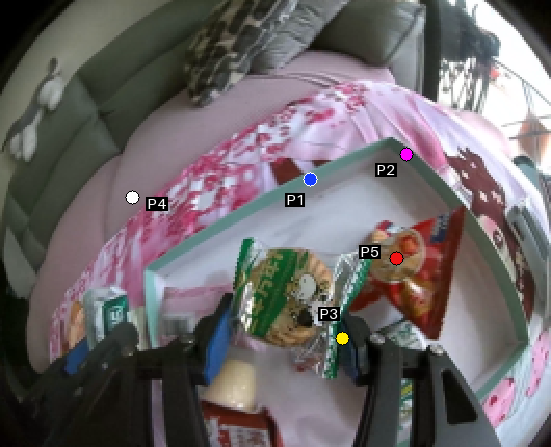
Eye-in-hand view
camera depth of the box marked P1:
181 mm
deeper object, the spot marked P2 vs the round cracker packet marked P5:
The spot marked P2
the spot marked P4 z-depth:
336 mm
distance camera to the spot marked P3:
86 mm
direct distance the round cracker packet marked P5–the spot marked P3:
51 mm
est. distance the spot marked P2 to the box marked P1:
98 mm
